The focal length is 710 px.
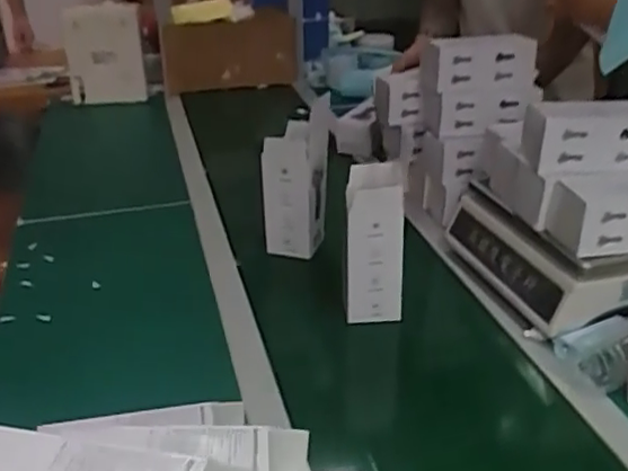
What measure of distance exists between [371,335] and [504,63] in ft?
1.629

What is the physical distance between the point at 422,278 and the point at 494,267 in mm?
167

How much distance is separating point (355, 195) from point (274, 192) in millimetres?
199

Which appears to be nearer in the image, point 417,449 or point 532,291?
point 532,291

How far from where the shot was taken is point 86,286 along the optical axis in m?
1.015

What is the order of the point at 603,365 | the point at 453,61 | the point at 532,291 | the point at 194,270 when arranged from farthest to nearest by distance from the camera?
the point at 453,61
the point at 194,270
the point at 532,291
the point at 603,365

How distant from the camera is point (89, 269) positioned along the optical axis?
1028 millimetres

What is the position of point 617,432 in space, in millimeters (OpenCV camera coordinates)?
(342, 222, 802)

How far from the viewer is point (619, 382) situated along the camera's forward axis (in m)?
0.789

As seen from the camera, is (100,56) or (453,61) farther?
(100,56)

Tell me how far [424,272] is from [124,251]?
463 millimetres

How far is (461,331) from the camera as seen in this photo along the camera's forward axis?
100.3 centimetres

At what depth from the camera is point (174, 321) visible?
3.367 feet

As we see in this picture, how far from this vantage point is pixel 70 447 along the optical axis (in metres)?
0.430

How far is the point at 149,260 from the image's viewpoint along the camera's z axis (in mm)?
1022

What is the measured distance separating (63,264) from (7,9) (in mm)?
1523

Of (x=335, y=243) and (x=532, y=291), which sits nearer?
(x=532, y=291)

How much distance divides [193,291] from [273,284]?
0.155 metres

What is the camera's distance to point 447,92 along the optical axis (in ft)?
3.836

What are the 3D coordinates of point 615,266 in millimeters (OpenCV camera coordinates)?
(364, 38, 860)

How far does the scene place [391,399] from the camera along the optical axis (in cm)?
107.8

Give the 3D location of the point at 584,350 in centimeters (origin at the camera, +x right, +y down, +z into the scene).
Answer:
(31.6, 13.5, 83.0)

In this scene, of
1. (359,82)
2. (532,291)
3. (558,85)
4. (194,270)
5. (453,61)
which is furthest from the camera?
(359,82)
